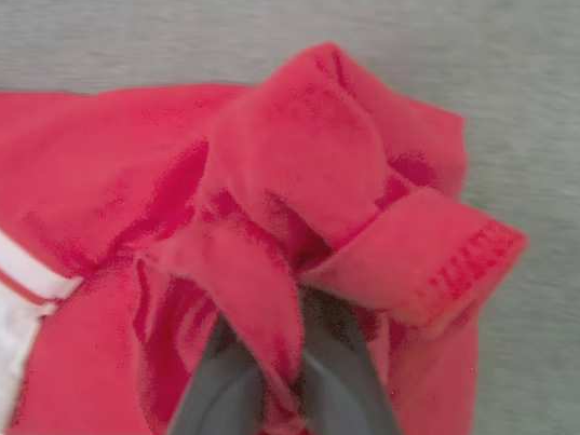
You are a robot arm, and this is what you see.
[request] If you measured straight from the garment at 11,220 to point 32,208 with a ruler, what would you get, in inches?
[reply] 0.4 inches
[request] Measure how far point 246,38 and point 578,173 are from each other. In inches, please.
[reply] 4.9 inches
[request] distance from camera to the garment at 11,220, in inches?
[reply] 7.4 inches
[request] Tell me the distance from the viewpoint to point 578,173. In inches, please.
[reply] 6.8 inches
[request] Compute the depth of point 65,102 in camera coordinates. In inches, please.
[reply] 7.8 inches
[request] How far away from the viewer does point 109,130 sit, in inches?
[reply] 7.4 inches
[request] Roughly how far is point 109,130 from point 579,188 in the actual scene, in inches?
[reply] 6.3 inches
[request] Of point 579,188 and point 246,38, is the latter farther from the camera? Answer yes or no.
[reply] yes
